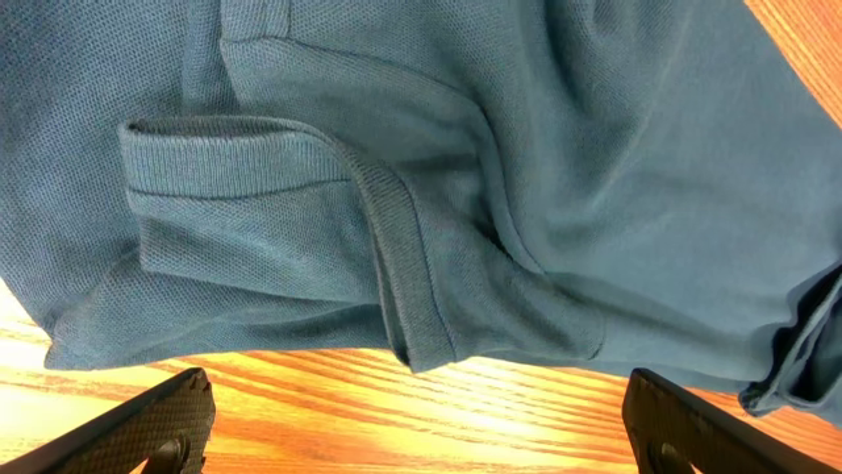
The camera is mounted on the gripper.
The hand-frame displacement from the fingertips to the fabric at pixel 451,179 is 1 cm to the right, 2 cm up and 10 cm forward.
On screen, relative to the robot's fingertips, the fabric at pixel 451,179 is higher.
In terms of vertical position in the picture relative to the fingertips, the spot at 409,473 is further down.
